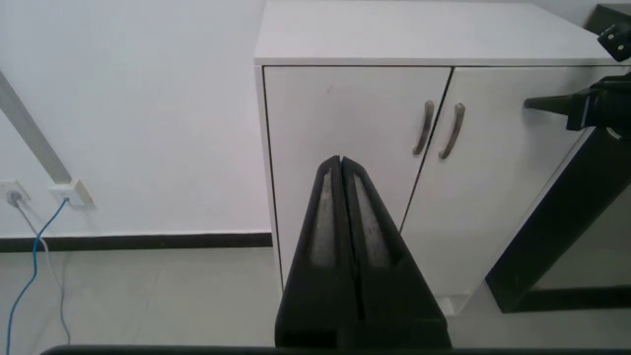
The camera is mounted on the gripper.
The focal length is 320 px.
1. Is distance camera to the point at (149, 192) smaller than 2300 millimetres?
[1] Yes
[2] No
[1]
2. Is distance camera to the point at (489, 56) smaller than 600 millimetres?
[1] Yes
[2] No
[1]
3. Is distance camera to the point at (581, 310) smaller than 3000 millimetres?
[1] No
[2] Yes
[2]
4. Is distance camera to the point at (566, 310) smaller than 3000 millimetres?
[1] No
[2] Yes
[2]
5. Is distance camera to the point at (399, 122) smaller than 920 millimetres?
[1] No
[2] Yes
[2]
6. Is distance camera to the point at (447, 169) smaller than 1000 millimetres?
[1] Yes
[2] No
[1]
